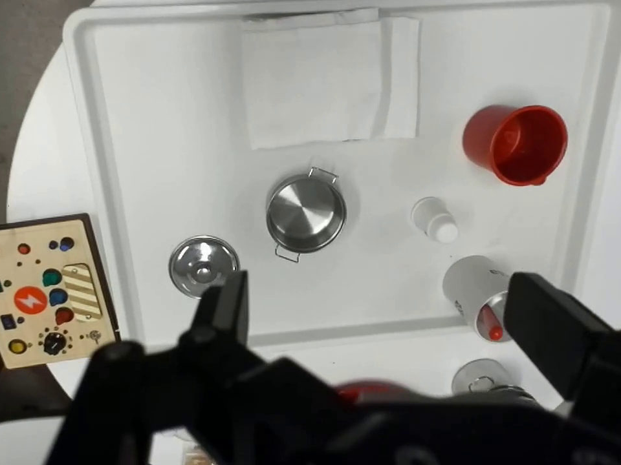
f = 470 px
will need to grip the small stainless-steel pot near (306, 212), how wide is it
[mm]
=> 103
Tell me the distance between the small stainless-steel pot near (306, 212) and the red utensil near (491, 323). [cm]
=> 25.9
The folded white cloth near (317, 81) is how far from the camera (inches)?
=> 21.8
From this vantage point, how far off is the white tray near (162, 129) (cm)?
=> 56.8
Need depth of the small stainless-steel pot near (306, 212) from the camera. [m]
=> 0.614
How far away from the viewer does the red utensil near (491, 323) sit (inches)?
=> 22.0
